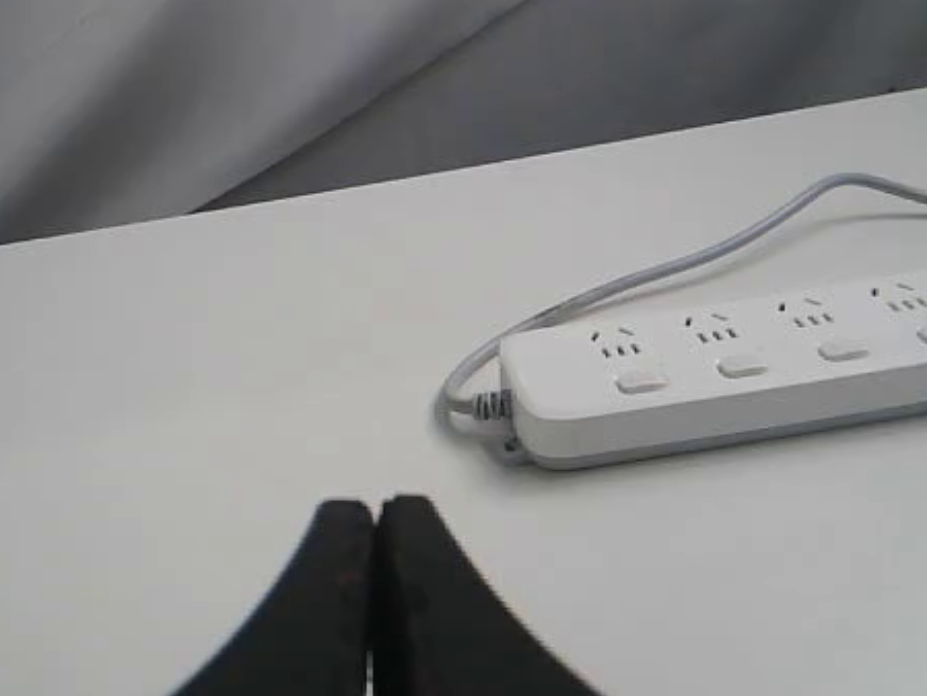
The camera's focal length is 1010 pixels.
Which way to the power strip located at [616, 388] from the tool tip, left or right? right
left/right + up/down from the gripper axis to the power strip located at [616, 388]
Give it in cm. right: 9.7 cm; down: 8.8 cm
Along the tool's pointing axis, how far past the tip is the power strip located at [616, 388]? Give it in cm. approx. 27.3 cm
